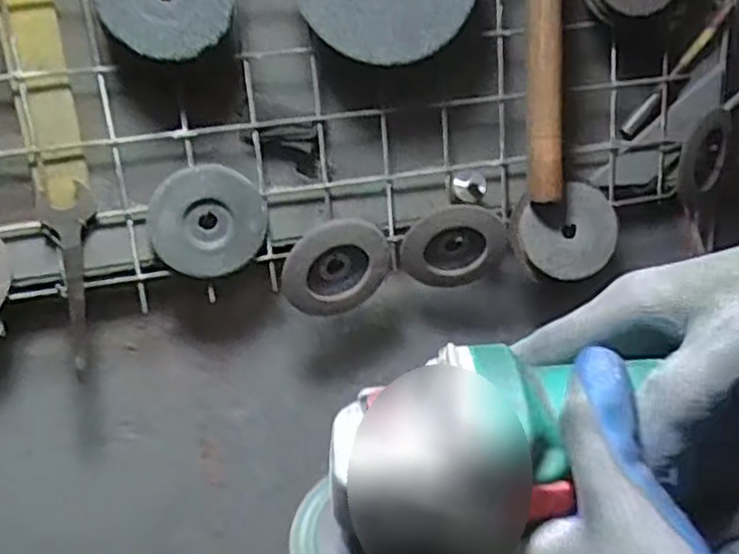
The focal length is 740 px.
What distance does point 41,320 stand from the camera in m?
0.62

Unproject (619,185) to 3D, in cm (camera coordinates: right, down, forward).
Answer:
(23.3, -8.6, 69.4)

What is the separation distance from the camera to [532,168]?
63.0 centimetres

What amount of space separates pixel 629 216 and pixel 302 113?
0.34m

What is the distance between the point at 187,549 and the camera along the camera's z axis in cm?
72.3

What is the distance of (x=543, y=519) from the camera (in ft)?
1.00

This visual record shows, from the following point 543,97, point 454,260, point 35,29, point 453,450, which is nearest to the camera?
point 453,450

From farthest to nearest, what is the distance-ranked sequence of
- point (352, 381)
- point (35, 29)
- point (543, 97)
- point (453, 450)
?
point (352, 381)
point (543, 97)
point (35, 29)
point (453, 450)

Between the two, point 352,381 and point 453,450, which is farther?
point 352,381

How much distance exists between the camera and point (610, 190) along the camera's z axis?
27.43 inches

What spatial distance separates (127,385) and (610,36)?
528 millimetres

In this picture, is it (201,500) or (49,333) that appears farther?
(201,500)

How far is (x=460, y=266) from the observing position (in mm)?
670

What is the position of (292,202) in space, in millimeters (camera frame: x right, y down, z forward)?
(-64, -62, 621)

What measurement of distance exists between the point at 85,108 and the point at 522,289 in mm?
431

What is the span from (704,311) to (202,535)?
563 millimetres

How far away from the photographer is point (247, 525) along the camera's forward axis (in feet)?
2.39

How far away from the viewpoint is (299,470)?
73.5 cm

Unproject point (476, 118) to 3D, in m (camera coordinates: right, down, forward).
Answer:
(0.092, -0.136, 0.640)

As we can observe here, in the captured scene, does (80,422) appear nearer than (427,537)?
No

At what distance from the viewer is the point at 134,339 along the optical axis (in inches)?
25.97

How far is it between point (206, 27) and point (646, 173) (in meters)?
0.42

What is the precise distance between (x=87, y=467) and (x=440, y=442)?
489mm
